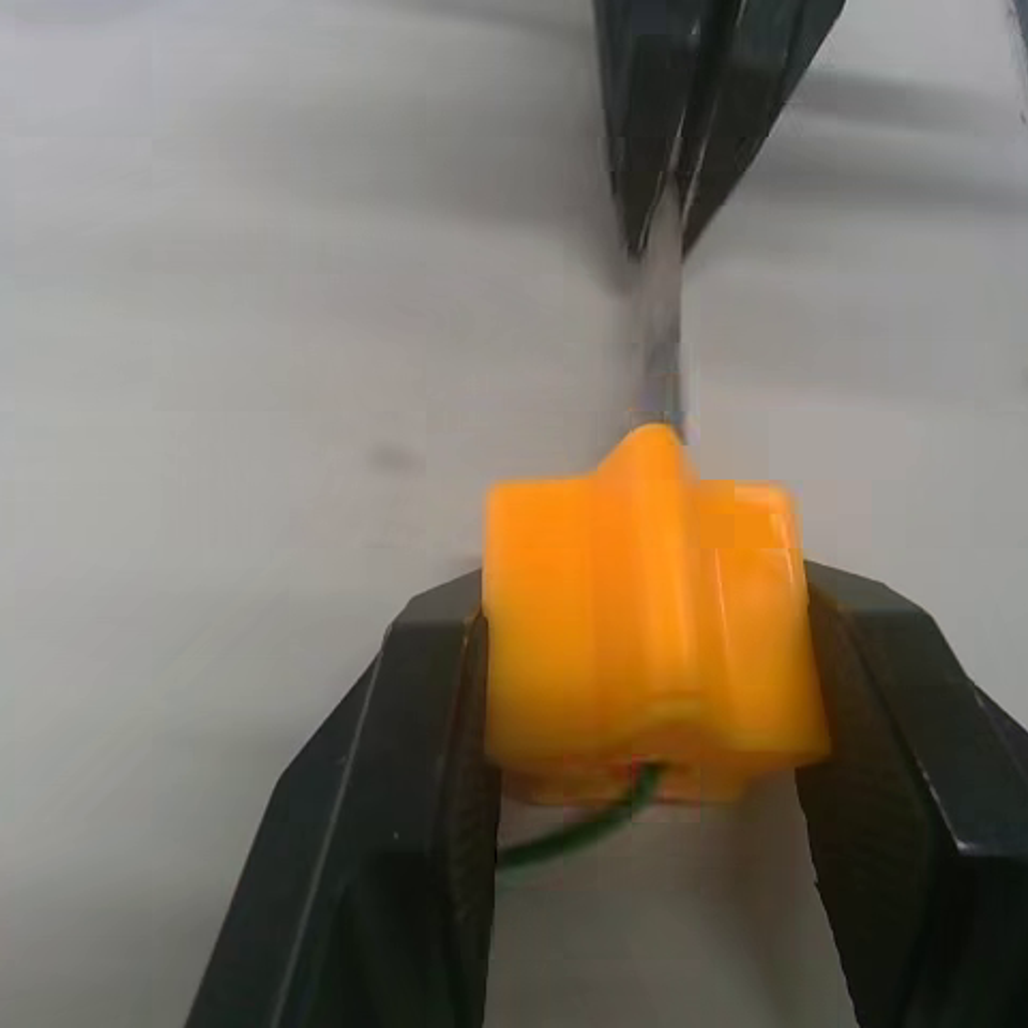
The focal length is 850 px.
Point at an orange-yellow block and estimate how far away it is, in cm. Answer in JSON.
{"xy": [649, 622], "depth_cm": 7.4}
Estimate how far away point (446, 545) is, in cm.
10.7
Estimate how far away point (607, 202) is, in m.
0.14
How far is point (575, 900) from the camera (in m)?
0.09
